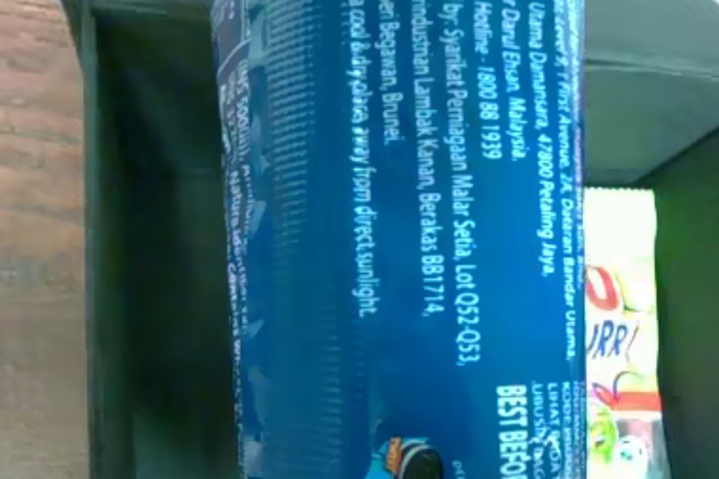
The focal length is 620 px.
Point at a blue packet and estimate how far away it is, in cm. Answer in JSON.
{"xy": [402, 88], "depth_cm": 6.2}
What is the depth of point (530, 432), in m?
0.064
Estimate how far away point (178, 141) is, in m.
0.178
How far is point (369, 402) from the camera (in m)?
0.062
